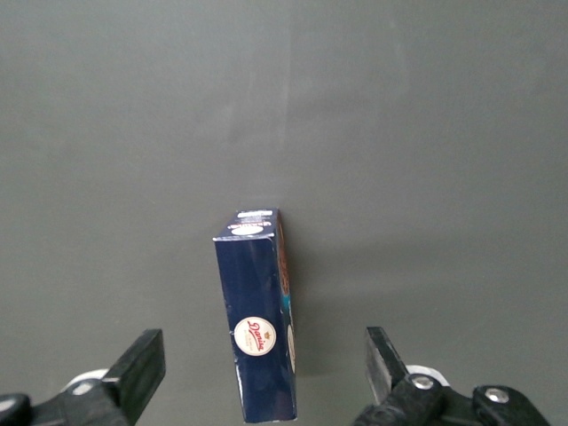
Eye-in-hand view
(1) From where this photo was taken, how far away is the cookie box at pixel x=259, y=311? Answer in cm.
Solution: It's about 26.0 cm away.
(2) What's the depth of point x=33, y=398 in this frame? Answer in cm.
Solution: Close to 41.9 cm.
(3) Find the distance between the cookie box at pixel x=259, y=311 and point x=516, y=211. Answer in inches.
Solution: Around 11.6 in.
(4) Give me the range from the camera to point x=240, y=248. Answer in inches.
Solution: 9.9 in or so.
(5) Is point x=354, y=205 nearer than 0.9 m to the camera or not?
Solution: yes
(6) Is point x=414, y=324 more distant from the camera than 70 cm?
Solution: no
